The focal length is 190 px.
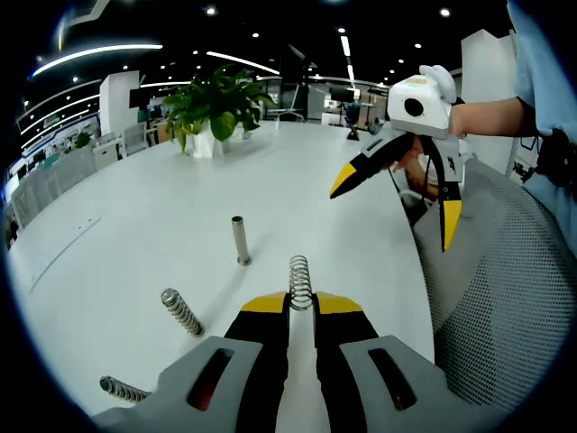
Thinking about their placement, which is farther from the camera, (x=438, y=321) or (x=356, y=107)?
(x=356, y=107)

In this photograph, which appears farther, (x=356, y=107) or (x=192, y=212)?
(x=356, y=107)

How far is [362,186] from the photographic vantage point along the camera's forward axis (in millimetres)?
413

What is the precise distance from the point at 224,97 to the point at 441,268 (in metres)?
0.60

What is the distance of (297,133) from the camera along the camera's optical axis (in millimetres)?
1009

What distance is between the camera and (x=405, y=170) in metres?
0.96

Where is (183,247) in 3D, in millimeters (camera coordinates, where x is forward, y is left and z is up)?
(214, 147, -48)

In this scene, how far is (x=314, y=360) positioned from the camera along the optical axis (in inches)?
4.56

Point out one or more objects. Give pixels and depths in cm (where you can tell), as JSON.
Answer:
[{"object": "bare pin", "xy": [241, 241], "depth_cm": 18.8}, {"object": "held spring", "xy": [301, 280]}, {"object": "grey mesh chair", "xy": [504, 298]}]

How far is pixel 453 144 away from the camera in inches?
6.00

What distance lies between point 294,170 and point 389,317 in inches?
15.68

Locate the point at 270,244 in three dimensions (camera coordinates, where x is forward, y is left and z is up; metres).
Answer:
(0.237, 0.033, -0.042)

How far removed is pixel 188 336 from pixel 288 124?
147.7cm

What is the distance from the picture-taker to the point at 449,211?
140mm

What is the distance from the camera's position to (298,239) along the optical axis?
0.811ft

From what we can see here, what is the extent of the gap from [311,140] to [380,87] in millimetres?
5793

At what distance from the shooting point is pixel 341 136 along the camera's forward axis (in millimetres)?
1043

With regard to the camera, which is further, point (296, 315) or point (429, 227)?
point (429, 227)
